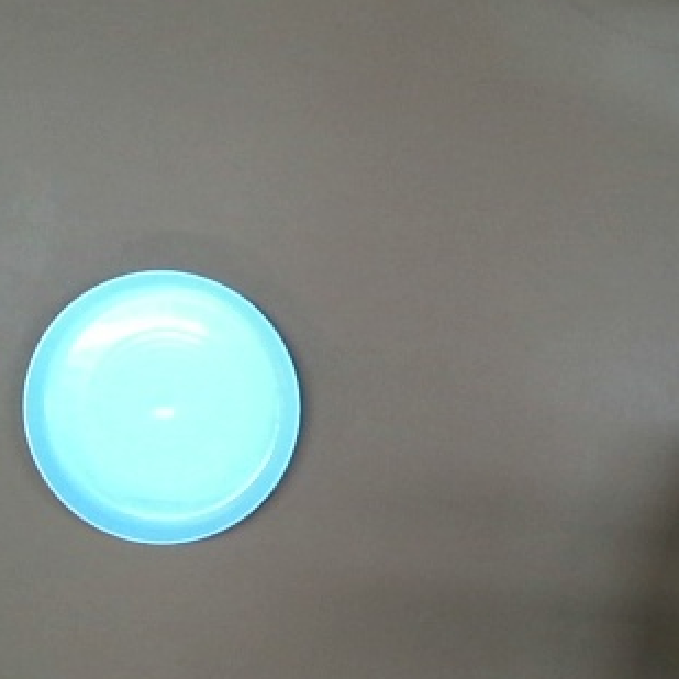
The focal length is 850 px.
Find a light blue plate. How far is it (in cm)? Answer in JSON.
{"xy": [161, 396], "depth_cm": 58.6}
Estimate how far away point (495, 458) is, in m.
0.62
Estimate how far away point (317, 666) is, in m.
0.61
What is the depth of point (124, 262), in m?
0.59
